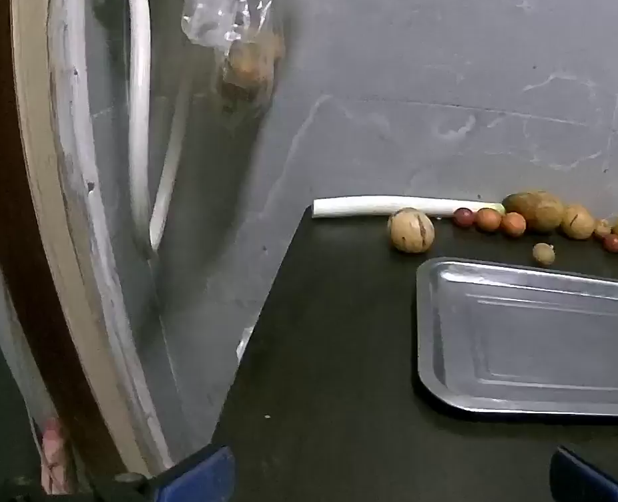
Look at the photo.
(1) Which is the more distant of the spot at pixel column 136, row 25 and the spot at pixel column 81, row 439?
[A] the spot at pixel column 81, row 439
[B] the spot at pixel column 136, row 25
Solution: A
(2) How far off is the spot at pixel column 287, row 41 from whoever took this picture?
[A] 0.543 metres
[B] 0.162 metres
[C] 0.243 metres
[D] 0.363 metres
Solution: A
(3) How far from the spot at pixel column 287, row 41 is the spot at pixel column 81, row 439?
[A] 0.139 metres
[B] 0.669 metres
[C] 0.305 metres
Solution: B
(4) How far is the spot at pixel column 572, row 13 from me, looking through this camera?
[A] 1.497 metres
[B] 0.261 metres
[C] 0.836 metres
[D] 0.467 metres
Solution: D
(5) How far is it from the spot at pixel column 572, row 13 over to the spot at pixel column 516, row 62?
[A] 0.093 metres
[B] 0.010 metres
[C] 0.045 metres
[D] 0.021 metres
Solution: A
(6) So is the spot at pixel column 516, row 62 further from the camera than 0.8 metres, would you say?
[A] Yes
[B] No
Solution: B
(7) what is distance of the spot at pixel column 591, row 100 to the camera
[A] 0.179 metres
[B] 0.301 metres
[C] 0.106 metres
[D] 0.506 metres
Solution: D
